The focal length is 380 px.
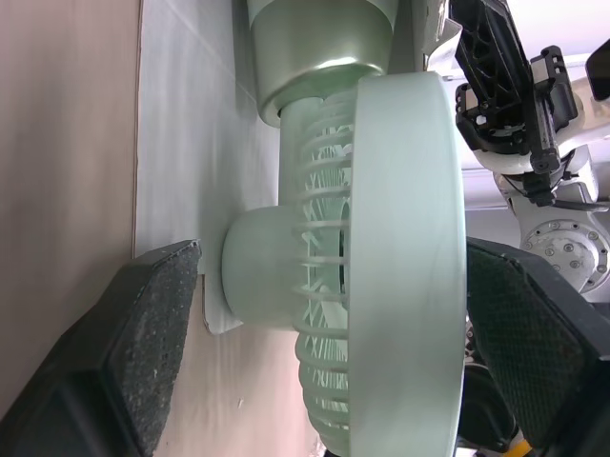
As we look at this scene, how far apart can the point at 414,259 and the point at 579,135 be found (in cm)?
21.2

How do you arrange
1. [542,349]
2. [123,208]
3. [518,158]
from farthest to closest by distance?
[518,158], [123,208], [542,349]

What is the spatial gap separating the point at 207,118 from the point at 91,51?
4.7 cm

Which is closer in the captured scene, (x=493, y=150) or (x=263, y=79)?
(x=263, y=79)

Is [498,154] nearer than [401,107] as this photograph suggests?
No

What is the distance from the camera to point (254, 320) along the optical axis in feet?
0.47

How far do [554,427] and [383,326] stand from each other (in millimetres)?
33

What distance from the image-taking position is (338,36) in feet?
0.42

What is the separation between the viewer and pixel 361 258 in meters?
0.07

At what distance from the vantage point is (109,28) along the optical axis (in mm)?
87

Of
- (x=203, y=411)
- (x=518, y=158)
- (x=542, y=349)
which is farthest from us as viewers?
(x=518, y=158)

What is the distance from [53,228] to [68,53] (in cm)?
3.7

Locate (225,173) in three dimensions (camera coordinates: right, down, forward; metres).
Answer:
(-0.030, -0.021, 0.141)

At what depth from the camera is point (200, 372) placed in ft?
0.42

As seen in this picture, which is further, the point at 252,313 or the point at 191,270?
the point at 252,313

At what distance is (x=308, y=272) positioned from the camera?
92 millimetres

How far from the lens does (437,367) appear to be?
72 millimetres

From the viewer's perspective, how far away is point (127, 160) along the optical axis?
0.09 m

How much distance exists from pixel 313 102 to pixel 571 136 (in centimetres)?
17.4

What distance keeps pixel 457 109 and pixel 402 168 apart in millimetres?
193

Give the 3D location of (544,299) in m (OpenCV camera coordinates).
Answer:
(0.042, 0.012, 0.064)

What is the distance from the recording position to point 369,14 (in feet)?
0.43

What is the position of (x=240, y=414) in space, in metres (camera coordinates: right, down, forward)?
(-0.029, 0.083, 0.165)
